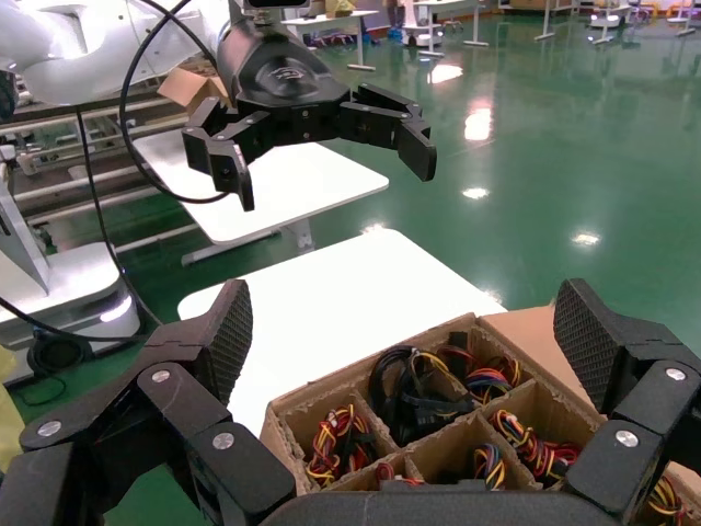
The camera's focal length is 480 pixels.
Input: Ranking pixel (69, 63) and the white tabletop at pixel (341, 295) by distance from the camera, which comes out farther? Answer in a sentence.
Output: Between pixel (69, 63) and the white tabletop at pixel (341, 295), the object deeper in the scene is the white tabletop at pixel (341, 295).
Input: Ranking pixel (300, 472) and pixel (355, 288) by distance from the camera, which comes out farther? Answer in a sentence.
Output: Between pixel (300, 472) and pixel (355, 288), the object deeper in the scene is pixel (355, 288).
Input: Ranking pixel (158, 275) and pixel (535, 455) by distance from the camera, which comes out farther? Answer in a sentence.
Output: Between pixel (158, 275) and pixel (535, 455), the object deeper in the scene is pixel (158, 275).
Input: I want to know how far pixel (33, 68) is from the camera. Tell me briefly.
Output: Looking through the camera, pixel (33, 68) is about 519 millimeters away.
